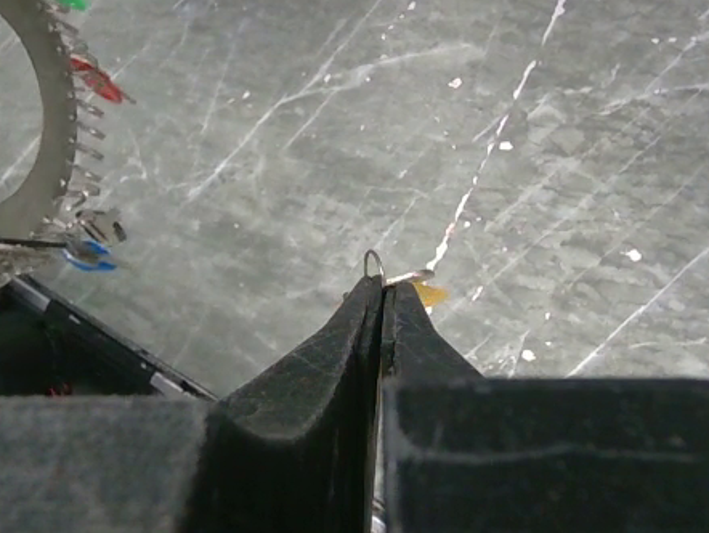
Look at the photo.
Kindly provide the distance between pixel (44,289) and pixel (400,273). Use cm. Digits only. 30.3
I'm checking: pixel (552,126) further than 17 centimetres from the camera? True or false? True.
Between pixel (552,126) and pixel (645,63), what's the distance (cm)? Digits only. 7.4
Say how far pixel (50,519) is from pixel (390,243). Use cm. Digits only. 41.8
